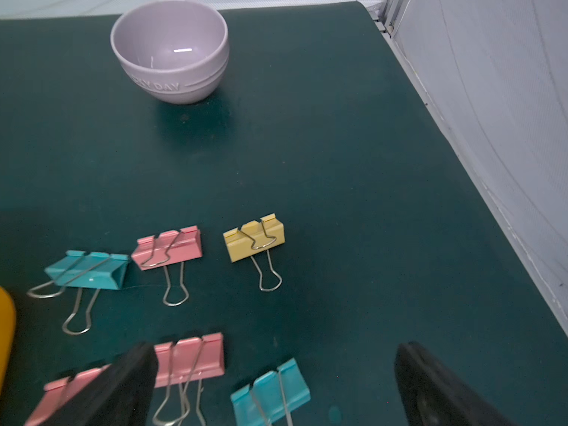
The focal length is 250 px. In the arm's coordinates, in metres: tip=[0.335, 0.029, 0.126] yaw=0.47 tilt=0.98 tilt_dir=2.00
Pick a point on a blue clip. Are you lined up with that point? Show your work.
Blue clip: at (265, 390)
Spot straight below the gripper: (262, 363)
Gap right in the picture ≈ 0.002 m
Gap up in the picture ≈ -0.017 m
Picture right, in the arm's axes = (cos(yaw), sin(yaw)) = (cos(0.47), sin(0.47)) = (0.892, 0.453)
Picture up, in the arm's axes = (-sin(yaw), cos(yaw)) = (-0.453, 0.892)
Move = gap right · picture right + gap up · picture up = 0.002 · (0.892, 0.453) + (-0.017) · (-0.453, 0.892) = (0.009, -0.014) m
Target = tip + move = (0.335, 0.029) + (0.009, -0.014) = (0.344, 0.015) m
Length of the move = √(0.009² + (-0.014)²) = 0.017 m
Lined up (within 0.02 m)? 0.017 < 0.02, so yes
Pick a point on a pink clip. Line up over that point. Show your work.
Pink clip: at (175, 247)
Spot straight below the gripper: (262, 363)
Gap right in the picture ≈ -0.077 m
Gap up in the picture ≈ 0.080 m
Picture right, in the arm's axes = (cos(yaw), sin(yaw)) = (cos(0.47), sin(0.47)) = (0.892, 0.453)
Picture up, in the arm's axes = (-sin(yaw), cos(yaw)) = (-0.453, 0.892)
Move = gap right · picture right + gap up · picture up = -0.077 · (0.892, 0.453) + 0.080 · (-0.453, 0.892) = (-0.105, 0.036) m
Target = tip + move = (0.335, 0.029) + (-0.105, 0.036) = (0.230, 0.065) m
Length of the move = √((-0.105)² + 0.036²) = 0.111 m
Lined up before moving (within 0.02 m)? 0.111 ≥ 0.02, so no
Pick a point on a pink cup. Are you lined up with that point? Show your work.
Pink cup: at (170, 37)
Spot straight below the gripper: (262, 363)
Gap right in the picture ≈ -0.120 m
Gap up in the picture ≈ 0.314 m
Picture right, in the arm's axes = (cos(yaw), sin(yaw)) = (cos(0.47), sin(0.47)) = (0.892, 0.453)
Picture up, in the arm's axes = (-sin(yaw), cos(yaw)) = (-0.453, 0.892)
Move = gap right · picture right + gap up · picture up = -0.120 · (0.892, 0.453) + 0.314 · (-0.453, 0.892) = (-0.249, 0.226) m
Target = tip + move = (0.335, 0.029) + (-0.249, 0.226) = (0.086, 0.255) m
Length of the move = √((-0.249)² + 0.226²) = 0.336 m
Lined up (within 0.02 m)? 0.336 ≥ 0.02, so no
